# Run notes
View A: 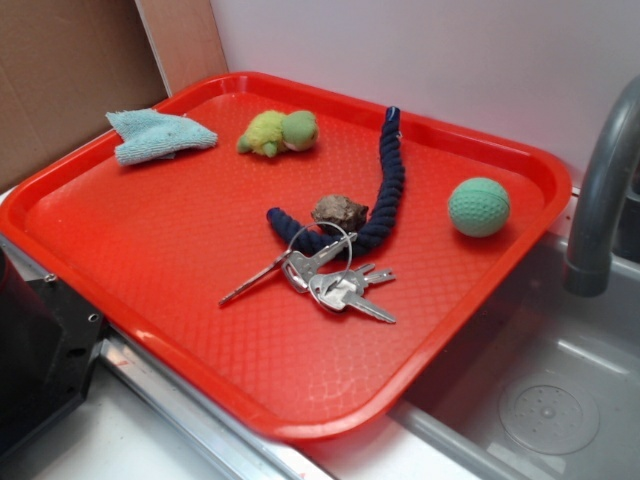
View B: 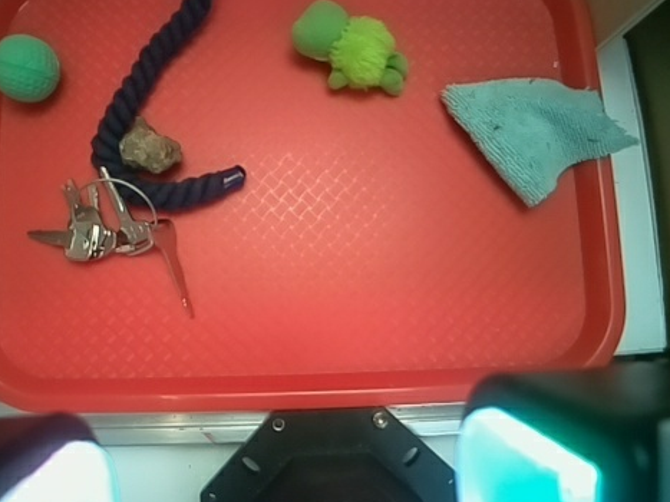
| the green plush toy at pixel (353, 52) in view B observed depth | 28 cm |
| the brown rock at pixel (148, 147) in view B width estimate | 3 cm |
